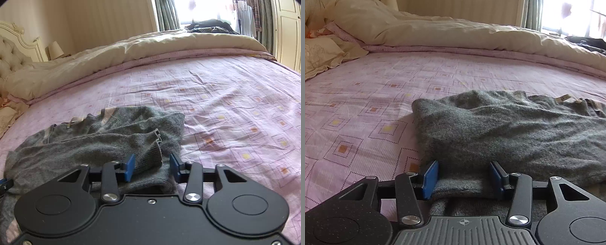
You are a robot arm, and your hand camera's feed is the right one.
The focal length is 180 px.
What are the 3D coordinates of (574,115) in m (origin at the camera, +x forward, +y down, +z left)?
(0.213, -0.010, -0.164)

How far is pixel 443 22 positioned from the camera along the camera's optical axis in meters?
0.67

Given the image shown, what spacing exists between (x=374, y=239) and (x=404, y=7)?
2.54 meters

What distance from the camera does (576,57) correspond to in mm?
592

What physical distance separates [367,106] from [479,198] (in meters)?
0.20

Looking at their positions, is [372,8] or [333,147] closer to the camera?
[333,147]

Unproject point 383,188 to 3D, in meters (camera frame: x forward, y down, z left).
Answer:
(0.090, 0.036, 0.040)

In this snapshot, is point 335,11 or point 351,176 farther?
point 335,11

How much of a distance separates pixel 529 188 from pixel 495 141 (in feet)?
0.27

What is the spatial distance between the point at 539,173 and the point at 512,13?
6.895 feet

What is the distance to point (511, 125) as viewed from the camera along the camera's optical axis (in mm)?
182

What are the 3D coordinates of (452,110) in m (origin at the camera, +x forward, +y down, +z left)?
(0.200, -0.013, 0.003)

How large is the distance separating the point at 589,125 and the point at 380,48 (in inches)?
26.21

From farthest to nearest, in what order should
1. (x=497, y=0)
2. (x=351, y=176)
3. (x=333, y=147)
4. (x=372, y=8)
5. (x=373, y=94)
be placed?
1. (x=497, y=0)
2. (x=372, y=8)
3. (x=373, y=94)
4. (x=333, y=147)
5. (x=351, y=176)

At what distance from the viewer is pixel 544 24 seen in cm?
206.0

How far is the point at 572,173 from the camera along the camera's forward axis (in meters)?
0.13

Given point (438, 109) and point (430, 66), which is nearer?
point (438, 109)

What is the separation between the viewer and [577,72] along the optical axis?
1.895 ft

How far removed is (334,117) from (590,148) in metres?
0.32

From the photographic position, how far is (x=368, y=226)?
53mm

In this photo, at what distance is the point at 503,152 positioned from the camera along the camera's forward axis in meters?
0.15

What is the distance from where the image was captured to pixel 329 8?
0.52m

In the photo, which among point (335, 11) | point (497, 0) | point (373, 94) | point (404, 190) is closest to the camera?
point (404, 190)
